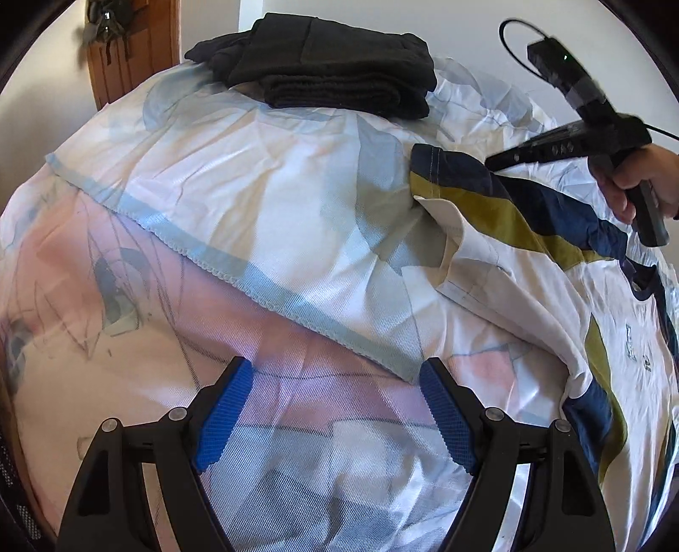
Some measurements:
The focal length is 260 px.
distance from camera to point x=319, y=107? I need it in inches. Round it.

roughly 8 in

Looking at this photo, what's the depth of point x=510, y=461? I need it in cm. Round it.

roughly 5 cm

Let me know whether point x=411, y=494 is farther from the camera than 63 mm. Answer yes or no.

yes

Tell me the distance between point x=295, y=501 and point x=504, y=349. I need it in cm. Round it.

roughly 14 cm

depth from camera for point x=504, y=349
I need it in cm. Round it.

roughly 13 cm

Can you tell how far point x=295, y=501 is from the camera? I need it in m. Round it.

roughly 0.08 m

